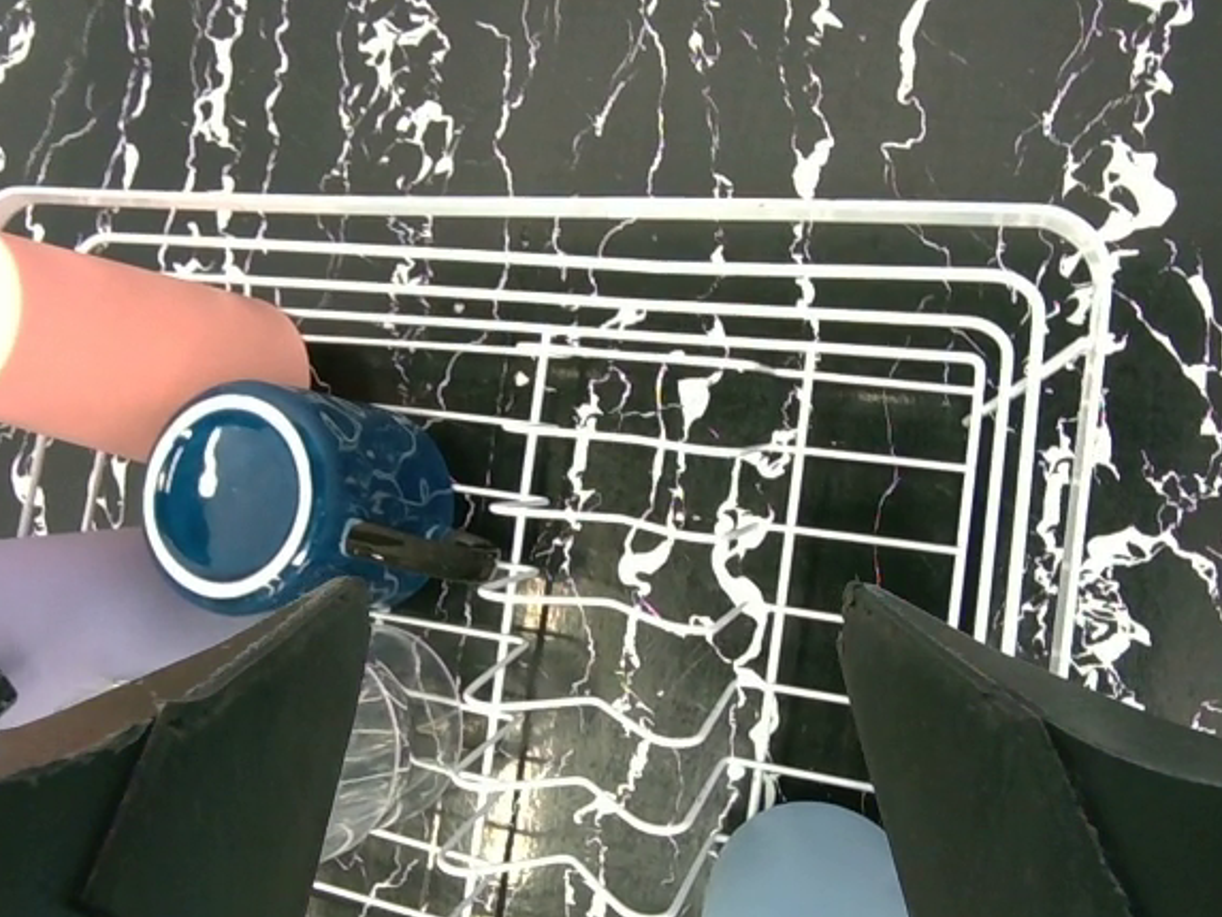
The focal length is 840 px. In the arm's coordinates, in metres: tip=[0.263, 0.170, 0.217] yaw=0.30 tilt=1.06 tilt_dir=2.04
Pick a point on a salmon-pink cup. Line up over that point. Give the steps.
Salmon-pink cup: pixel (52, 340)
Where the gripper would land: (749, 621)
Gap right in the image ≈ -0.203 m
Gap up in the image ≈ 0.091 m
Image right, in the arm's axes = (cos(yaw), sin(yaw)) = (cos(0.30), sin(0.30)) = (0.955, 0.296)
Image up, in the arm's axes = (-sin(yaw), cos(yaw)) = (-0.296, 0.955)
Move = gap right · image right + gap up · image up = -0.203 · (0.955, 0.296) + 0.091 · (-0.296, 0.955) = (-0.221, 0.027) m
New position = tip + move = (0.263, 0.170) + (-0.221, 0.027) = (0.042, 0.197) m
Distance to move = √((-0.221)² + 0.027²) = 0.223 m
Lined up before moving (within 0.02 m)? 0.223 ≥ 0.02, so no
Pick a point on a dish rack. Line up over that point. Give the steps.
Dish rack: pixel (711, 412)
Where the gripper would land: (749, 621)
Gap right in the image ≈ -0.013 m
Gap up in the image ≈ 0.088 m
Image right, in the arm's axes = (cos(yaw), sin(yaw)) = (cos(0.30), sin(0.30)) = (0.955, 0.296)
Image up, in the arm's axes = (-sin(yaw), cos(yaw)) = (-0.296, 0.955)
Move = gap right · image right + gap up · image up = -0.013 · (0.955, 0.296) + 0.088 · (-0.296, 0.955) = (-0.038, 0.080) m
New position = tip + move = (0.263, 0.170) + (-0.038, 0.080) = (0.225, 0.250) m
Distance to move = √((-0.038)² + 0.080²) = 0.089 m
Lined up before moving (within 0.02 m)? 0.089 ≥ 0.02, so no
